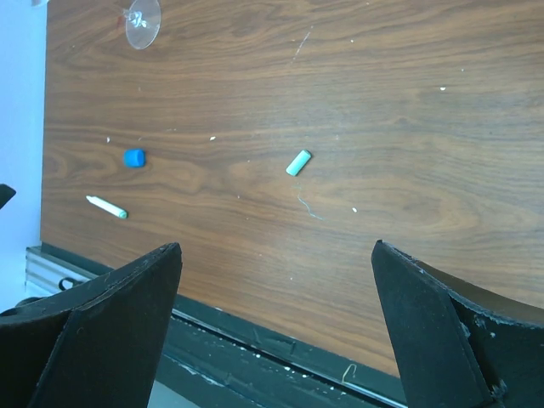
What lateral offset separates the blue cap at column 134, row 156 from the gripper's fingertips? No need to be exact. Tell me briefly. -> About 22 centimeters left.
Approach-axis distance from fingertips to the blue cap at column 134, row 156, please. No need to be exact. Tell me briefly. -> Around 30 centimeters forward.
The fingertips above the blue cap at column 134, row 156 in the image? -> No.
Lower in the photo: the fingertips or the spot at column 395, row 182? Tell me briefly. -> The fingertips are lower in the photo.
